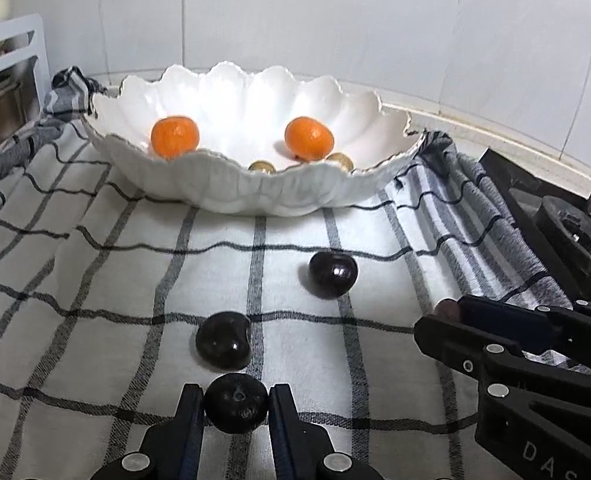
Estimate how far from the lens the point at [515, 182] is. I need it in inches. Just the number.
12

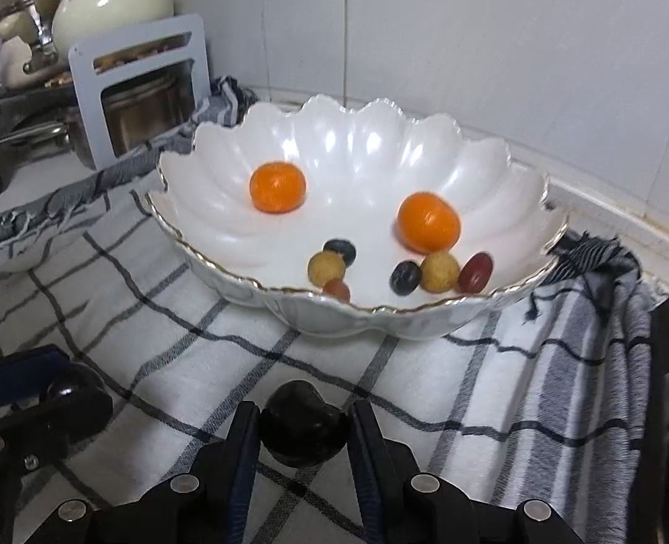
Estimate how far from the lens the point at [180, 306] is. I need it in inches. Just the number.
9

